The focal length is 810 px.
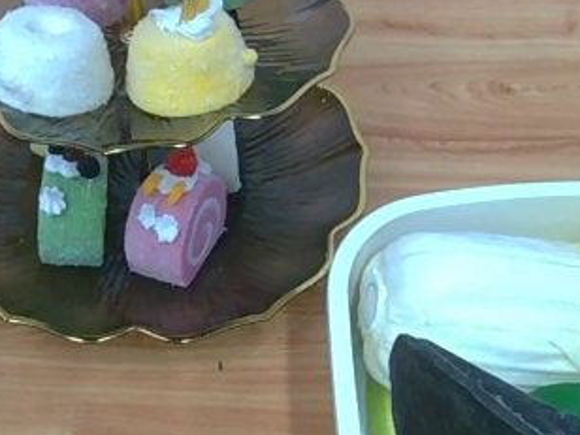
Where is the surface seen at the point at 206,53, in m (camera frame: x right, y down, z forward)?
(-0.035, -0.067, 0.332)

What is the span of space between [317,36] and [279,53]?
1.8 centimetres

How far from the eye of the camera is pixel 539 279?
350 millimetres

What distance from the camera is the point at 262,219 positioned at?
0.460m

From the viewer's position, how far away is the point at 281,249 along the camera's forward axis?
0.439m

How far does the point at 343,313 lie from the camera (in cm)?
34.8

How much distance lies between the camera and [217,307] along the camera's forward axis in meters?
0.408

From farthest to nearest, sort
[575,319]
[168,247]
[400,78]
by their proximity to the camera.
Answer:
[400,78] > [168,247] > [575,319]

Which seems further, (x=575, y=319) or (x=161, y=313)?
(x=161, y=313)

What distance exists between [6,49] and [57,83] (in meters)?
0.025

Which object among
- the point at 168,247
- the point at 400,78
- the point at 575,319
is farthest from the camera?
the point at 400,78

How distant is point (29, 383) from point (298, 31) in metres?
0.217

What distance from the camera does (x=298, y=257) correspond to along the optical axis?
42.8 cm

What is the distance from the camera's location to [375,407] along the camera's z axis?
14.72 inches

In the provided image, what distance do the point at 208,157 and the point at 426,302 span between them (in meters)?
0.164

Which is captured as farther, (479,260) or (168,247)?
(168,247)

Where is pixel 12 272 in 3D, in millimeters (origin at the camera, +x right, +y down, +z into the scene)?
(-147, 29, 410)

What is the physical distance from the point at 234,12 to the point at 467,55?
239 mm

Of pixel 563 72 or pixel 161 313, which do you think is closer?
pixel 161 313

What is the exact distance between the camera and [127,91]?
35.0 centimetres

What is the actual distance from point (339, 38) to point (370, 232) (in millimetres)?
86

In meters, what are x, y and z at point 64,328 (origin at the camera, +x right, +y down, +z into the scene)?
(-0.110, 0.054, 0.380)

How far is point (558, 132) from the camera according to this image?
54.7 centimetres
